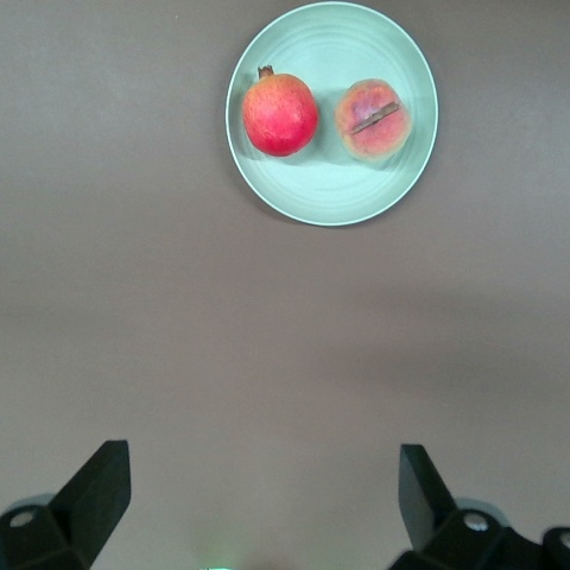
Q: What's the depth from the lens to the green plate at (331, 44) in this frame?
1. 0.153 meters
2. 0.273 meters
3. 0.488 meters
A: 3
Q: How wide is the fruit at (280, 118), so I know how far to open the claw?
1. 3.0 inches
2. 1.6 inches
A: 1
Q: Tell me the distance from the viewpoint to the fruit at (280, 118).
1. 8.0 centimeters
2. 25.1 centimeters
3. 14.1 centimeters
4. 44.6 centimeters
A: 4
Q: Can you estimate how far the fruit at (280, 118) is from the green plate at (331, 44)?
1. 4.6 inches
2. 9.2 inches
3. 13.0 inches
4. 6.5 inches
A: 1
